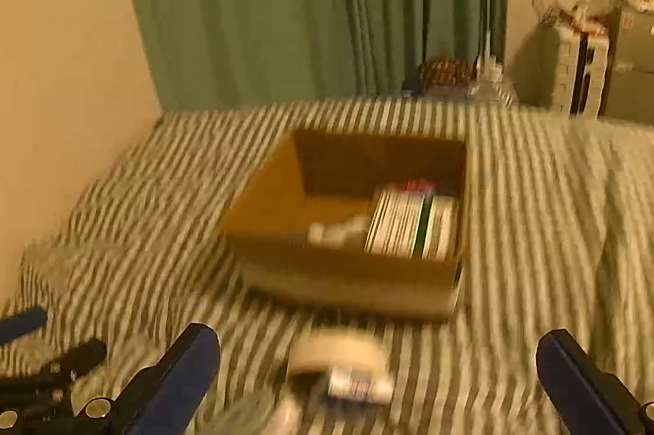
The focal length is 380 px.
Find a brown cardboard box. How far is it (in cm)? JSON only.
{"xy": [319, 175], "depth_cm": 49.5}
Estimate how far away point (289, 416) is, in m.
0.280
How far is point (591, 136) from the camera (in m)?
0.542
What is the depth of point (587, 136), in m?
0.543
